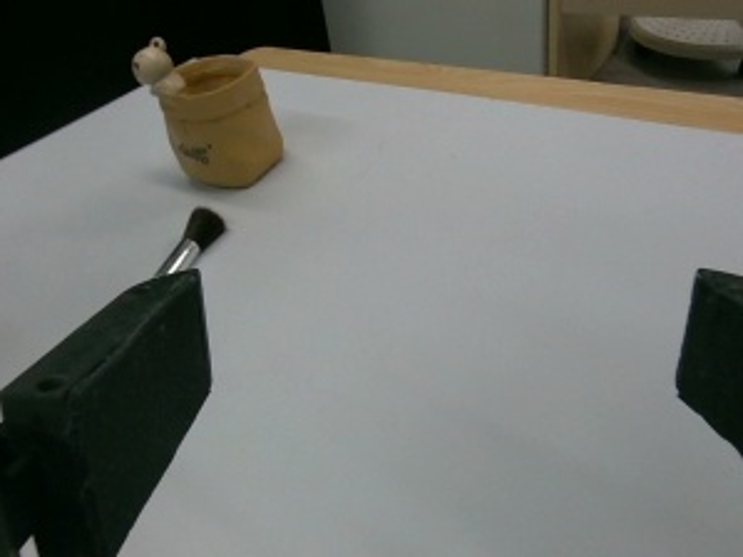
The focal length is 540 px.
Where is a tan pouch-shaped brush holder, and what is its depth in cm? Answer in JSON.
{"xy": [224, 138], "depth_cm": 37.9}
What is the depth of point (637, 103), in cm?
45.2
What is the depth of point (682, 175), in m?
0.335
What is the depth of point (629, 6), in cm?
130.8
